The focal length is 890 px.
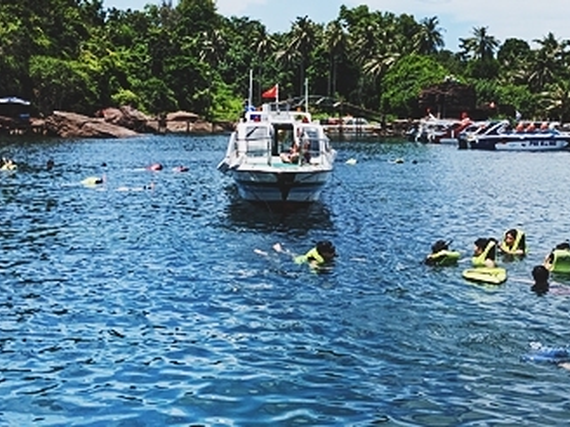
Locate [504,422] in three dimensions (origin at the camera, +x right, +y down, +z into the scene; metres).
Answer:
(3.17, 3.02, 12.83)

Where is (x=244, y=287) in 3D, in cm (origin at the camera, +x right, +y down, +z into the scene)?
(-99, 179, 2159)

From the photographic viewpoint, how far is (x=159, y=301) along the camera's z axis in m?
20.0

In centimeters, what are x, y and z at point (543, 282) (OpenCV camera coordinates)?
(632, 168, 2182)

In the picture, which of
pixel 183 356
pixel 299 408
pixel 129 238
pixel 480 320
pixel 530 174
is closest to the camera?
pixel 299 408

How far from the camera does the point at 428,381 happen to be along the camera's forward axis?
14.6 m

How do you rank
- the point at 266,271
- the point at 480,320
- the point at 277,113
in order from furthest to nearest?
the point at 277,113
the point at 266,271
the point at 480,320

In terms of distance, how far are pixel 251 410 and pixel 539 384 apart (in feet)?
16.0

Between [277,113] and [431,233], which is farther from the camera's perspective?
[277,113]

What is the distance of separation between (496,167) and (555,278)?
46543mm

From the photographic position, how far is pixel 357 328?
58.8ft

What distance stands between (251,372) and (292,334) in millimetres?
2573

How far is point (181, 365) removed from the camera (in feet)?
50.0

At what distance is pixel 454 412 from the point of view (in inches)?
521

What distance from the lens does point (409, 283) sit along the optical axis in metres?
22.5

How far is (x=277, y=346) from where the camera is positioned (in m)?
16.6

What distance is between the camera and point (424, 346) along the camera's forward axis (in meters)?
16.7

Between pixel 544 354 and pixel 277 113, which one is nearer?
pixel 544 354

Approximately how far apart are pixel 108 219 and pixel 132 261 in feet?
32.0

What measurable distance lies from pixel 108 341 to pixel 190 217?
62.2 ft

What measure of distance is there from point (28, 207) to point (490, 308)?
23.8 metres
